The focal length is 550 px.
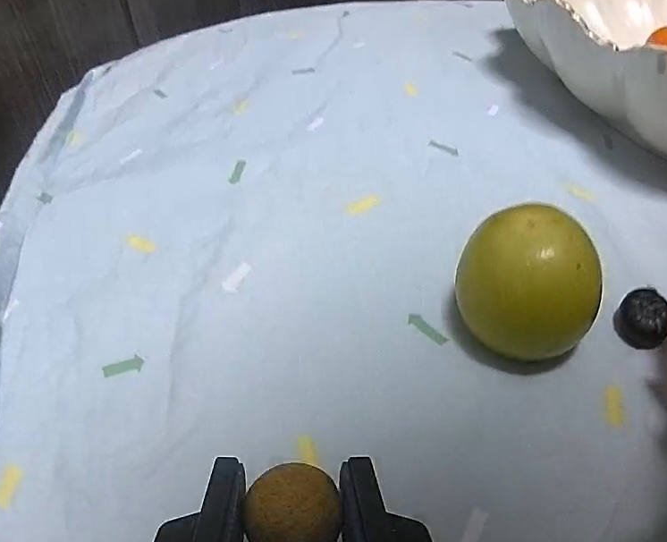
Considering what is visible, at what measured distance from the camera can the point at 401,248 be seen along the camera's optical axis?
209mm

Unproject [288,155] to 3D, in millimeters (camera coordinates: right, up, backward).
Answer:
(-21, 55, -257)

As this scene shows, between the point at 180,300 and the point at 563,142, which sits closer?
the point at 180,300

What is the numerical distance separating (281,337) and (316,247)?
45mm

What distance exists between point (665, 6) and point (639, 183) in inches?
9.24

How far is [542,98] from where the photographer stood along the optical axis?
295mm

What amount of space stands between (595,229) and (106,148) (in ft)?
0.804

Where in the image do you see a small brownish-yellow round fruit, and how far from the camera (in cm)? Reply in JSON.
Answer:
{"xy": [291, 514], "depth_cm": 10.0}

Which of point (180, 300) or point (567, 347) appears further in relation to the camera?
point (180, 300)

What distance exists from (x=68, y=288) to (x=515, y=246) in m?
0.165

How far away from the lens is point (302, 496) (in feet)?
0.336

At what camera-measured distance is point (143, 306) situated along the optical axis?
0.193 meters

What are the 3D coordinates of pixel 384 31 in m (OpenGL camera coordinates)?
(0.039, 0.174, -0.372)

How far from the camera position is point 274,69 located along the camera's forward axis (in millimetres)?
333

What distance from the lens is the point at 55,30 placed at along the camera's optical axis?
381mm

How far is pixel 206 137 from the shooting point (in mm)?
276

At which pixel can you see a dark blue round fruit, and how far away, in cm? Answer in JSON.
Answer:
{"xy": [645, 317], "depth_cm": 16.8}

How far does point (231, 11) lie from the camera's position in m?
0.479
